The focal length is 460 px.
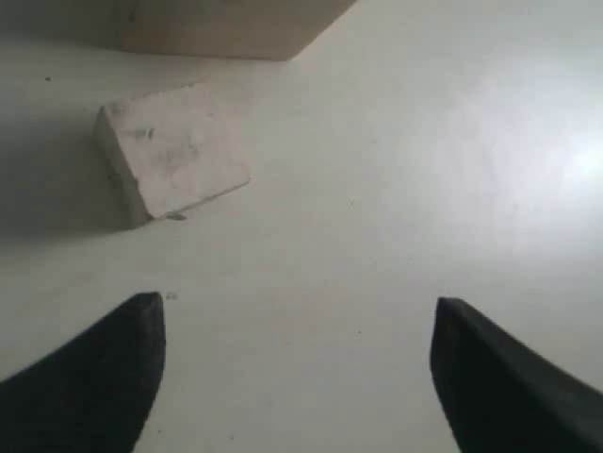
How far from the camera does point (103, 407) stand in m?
0.086

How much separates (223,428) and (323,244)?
0.294 feet

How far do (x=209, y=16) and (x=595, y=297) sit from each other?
30.6 cm

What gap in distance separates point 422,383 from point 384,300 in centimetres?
4.7

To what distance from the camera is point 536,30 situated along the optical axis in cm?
33.1

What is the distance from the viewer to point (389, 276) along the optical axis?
0.786ft

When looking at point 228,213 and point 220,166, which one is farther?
point 228,213

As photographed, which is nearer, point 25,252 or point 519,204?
point 25,252

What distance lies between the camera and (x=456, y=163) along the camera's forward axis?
0.275 m

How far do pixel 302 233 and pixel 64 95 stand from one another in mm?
114

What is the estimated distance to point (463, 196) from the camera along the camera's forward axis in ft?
0.896

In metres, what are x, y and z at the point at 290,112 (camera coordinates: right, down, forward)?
(-0.004, -0.045, 0.226)

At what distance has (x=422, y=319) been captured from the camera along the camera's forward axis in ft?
0.806

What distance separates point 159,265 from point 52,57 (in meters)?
0.090

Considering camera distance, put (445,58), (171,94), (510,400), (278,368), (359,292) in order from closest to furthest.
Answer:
(510,400)
(171,94)
(278,368)
(359,292)
(445,58)

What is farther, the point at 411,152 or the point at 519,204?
the point at 519,204

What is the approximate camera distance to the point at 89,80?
18.4 centimetres

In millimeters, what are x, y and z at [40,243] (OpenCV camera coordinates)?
(-93, 13, 168)

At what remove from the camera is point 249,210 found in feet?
0.682

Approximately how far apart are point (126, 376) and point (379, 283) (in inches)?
6.29

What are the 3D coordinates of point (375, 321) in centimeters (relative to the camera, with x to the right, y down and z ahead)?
(3.8, 5.8, 23.1)

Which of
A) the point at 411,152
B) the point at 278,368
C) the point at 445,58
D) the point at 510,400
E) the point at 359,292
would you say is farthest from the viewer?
the point at 445,58

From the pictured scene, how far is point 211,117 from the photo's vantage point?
16.3 cm
